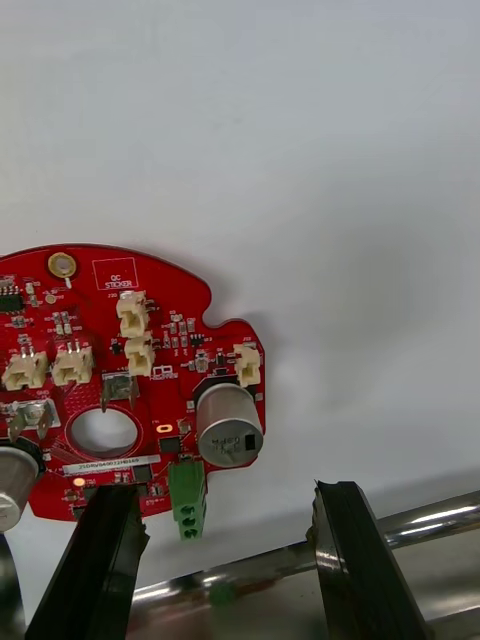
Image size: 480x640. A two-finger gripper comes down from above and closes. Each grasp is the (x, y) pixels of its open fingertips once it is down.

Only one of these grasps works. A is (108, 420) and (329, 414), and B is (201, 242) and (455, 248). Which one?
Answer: A

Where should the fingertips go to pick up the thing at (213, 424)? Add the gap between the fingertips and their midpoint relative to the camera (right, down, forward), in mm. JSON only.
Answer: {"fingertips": [[151, 396], [295, 390]], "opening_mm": 38, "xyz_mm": [-1, 22, 103]}

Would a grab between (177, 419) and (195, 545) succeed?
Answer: No

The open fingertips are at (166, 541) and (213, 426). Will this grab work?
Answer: No

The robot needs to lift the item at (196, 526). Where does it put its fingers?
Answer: [[134, 495], [238, 482]]

